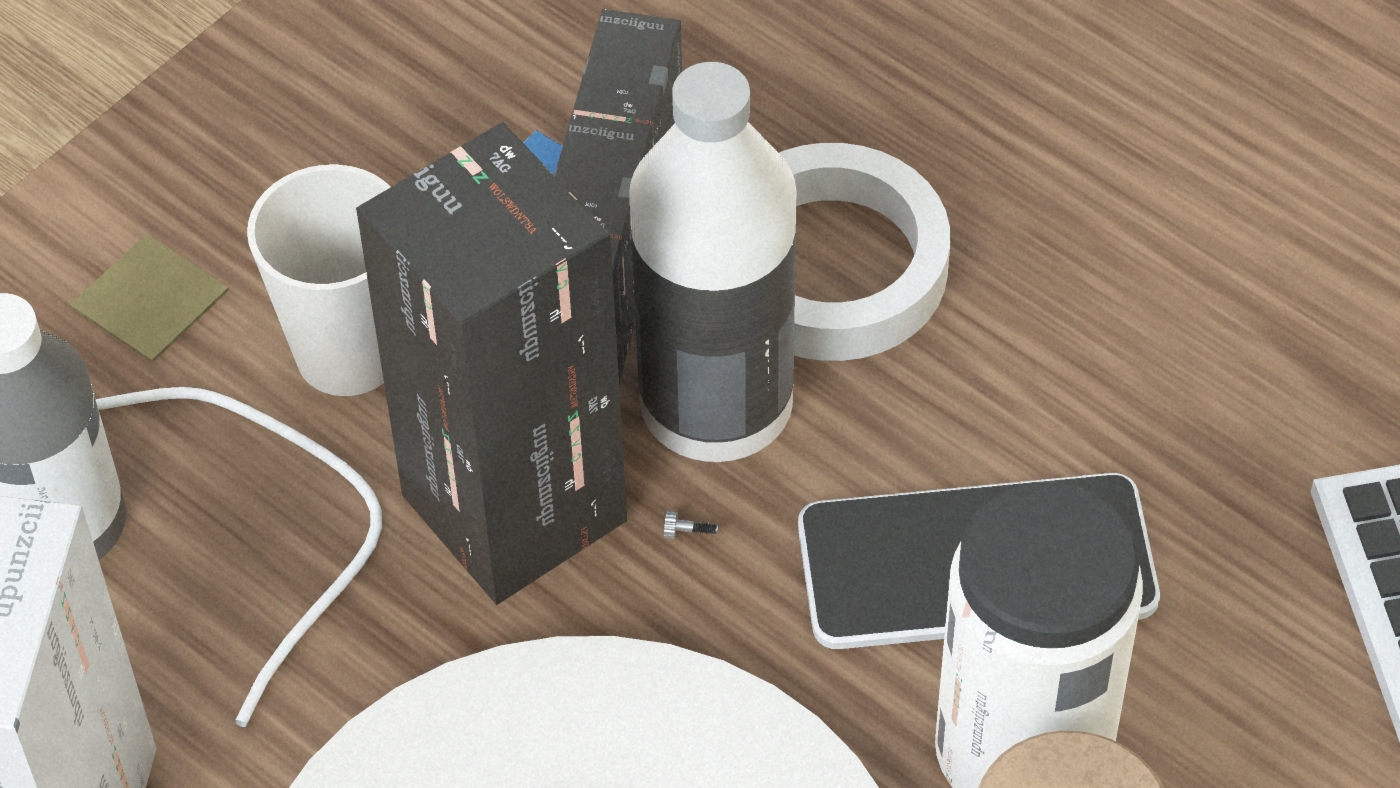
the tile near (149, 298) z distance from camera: 4.9 feet
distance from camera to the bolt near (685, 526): 4.6 feet
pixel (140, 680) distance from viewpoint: 4.5 feet
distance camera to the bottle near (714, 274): 4.3 feet
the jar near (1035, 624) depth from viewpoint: 4.0 feet
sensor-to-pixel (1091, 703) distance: 4.1 feet
